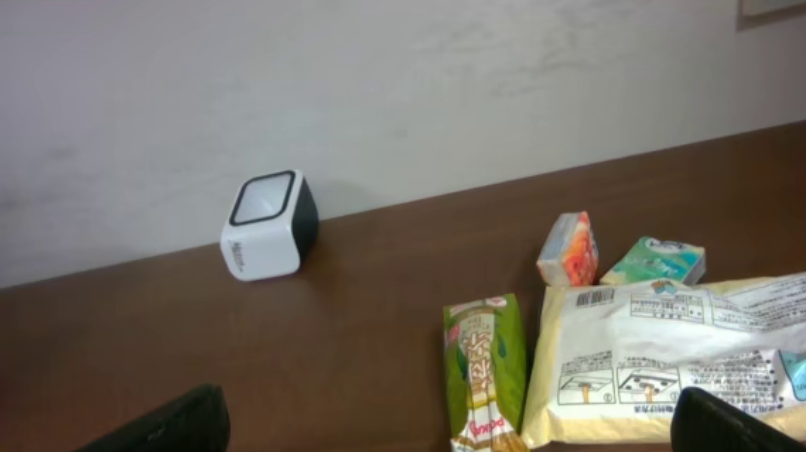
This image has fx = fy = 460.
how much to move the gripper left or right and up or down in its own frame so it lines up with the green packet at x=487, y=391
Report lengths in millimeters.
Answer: Right 21 mm and down 109 mm.
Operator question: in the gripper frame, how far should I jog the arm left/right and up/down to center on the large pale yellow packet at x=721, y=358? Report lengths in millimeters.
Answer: Right 146 mm and down 88 mm.
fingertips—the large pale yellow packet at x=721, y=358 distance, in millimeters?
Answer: 212 mm.
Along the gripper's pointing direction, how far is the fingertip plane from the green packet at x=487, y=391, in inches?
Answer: 4.9 in.
